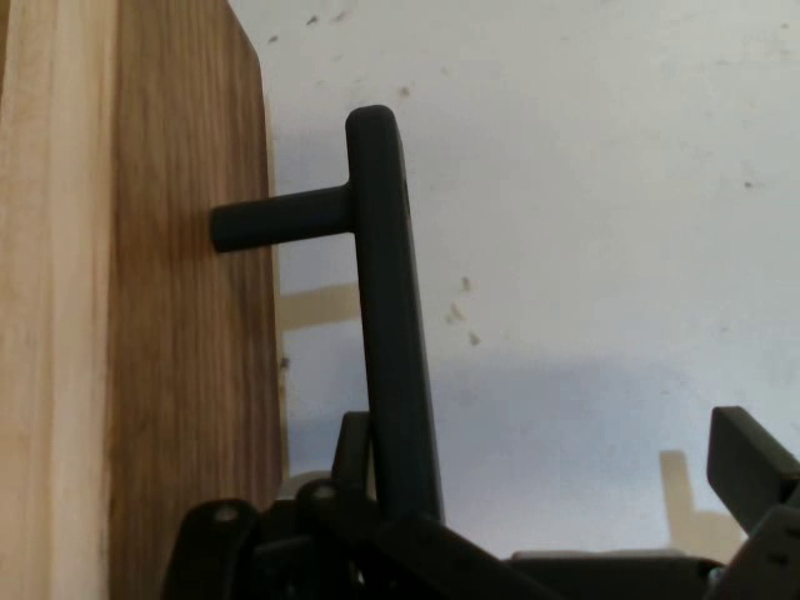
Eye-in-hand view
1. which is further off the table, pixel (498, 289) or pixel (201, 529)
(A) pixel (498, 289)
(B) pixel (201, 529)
B
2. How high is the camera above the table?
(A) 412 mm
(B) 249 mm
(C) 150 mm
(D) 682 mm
B
